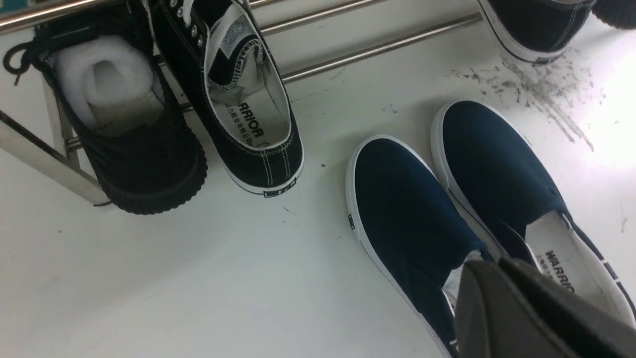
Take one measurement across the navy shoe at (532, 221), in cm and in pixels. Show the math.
True span ~ 7.0 cm
Endpoints: (499, 247), (563, 199)
Span in pixels = sqrt((563 - 499)**2 + (247 - 199)**2) = 80 px
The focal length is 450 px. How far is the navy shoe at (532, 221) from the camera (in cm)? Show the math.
Depth = focal length * true span / span in pixels = 450 * 7.0 / 80 = 39.4 cm
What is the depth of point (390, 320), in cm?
43.8
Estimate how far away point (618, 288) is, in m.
0.366
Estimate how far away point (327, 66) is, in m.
0.571
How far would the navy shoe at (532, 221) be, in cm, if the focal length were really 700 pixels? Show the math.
Depth = focal length * true span / span in pixels = 700 * 7.0 / 80 = 61.2 cm
